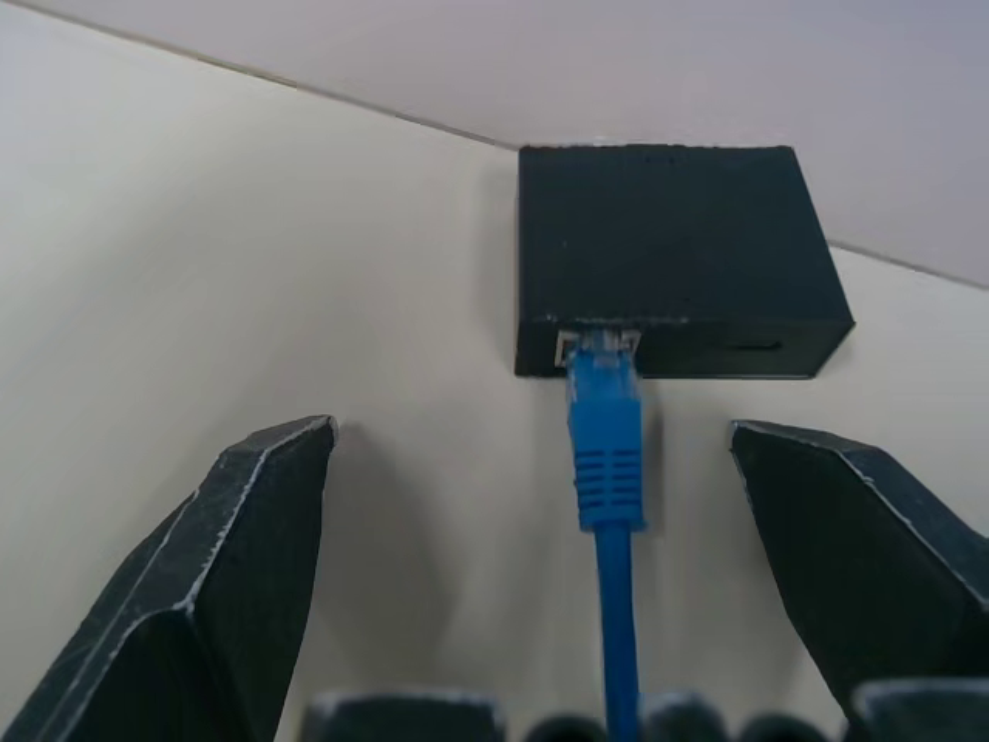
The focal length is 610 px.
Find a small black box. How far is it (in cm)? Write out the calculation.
Pixel: (685, 246)
Edge pixels: (519, 260), (832, 262)
Span in pixels = √((832 - 519)² + (262 - 260)²) = 313 px
Actual span ≈ 5.2 cm
Distance from the camera = focal length × actual span / span in pixels = 610 × 5.2 / 313 = 10.1 cm
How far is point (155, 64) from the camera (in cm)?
15.1
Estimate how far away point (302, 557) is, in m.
0.078
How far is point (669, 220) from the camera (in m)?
0.105
